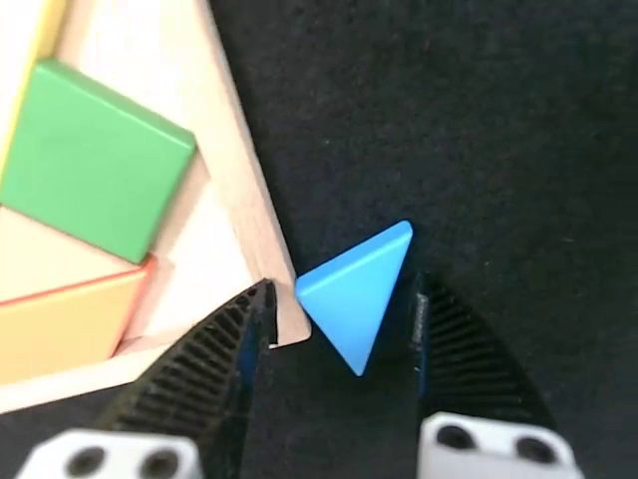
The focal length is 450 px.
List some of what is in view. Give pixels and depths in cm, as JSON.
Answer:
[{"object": "wooden tray", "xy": [239, 200], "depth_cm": 11.7}, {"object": "light blue triangle", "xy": [357, 285], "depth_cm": 12.4}]

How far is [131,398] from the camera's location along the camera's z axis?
0.09m

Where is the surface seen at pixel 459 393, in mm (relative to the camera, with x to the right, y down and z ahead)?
(28, 31, 88)

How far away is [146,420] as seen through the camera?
0.08m

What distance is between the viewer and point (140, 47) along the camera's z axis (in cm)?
10.3

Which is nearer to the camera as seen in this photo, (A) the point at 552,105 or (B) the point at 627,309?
(A) the point at 552,105

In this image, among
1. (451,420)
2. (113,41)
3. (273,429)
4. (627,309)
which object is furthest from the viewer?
(273,429)

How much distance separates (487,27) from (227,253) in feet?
0.28

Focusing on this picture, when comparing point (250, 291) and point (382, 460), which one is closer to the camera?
point (250, 291)

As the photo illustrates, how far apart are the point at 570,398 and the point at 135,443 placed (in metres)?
0.14

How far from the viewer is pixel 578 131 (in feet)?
0.36

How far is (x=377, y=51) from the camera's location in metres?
0.10

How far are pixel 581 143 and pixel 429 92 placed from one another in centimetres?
4.0

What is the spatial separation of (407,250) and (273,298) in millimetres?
39

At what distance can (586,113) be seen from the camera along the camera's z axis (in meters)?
0.11

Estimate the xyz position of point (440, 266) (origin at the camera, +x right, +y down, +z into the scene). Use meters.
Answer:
(0.035, 0.010, 0.127)

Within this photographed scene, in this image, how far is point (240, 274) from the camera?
5.14 inches

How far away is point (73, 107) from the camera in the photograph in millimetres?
103
